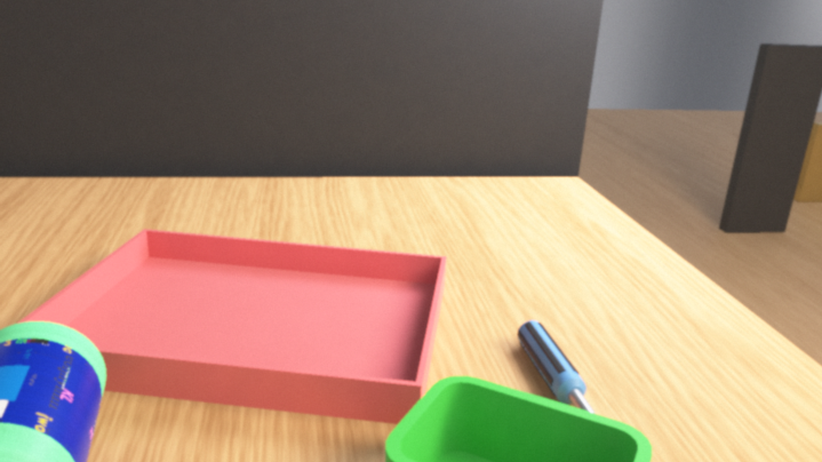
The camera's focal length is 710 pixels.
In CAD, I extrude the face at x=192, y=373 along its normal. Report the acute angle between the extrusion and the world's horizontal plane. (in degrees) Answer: 0
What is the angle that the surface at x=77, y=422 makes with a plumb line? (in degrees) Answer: 23
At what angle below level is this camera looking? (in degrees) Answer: 21
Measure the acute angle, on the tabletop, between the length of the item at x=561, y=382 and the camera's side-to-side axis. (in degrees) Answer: 79
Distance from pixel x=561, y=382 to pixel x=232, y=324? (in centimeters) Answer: 19.6
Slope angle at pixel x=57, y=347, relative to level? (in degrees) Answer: 30
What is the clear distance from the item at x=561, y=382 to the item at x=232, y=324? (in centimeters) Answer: 4.8
